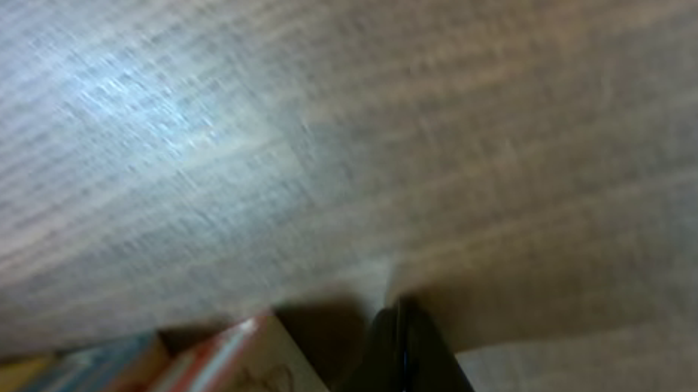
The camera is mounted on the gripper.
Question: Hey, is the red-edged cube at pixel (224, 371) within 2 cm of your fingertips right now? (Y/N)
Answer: N

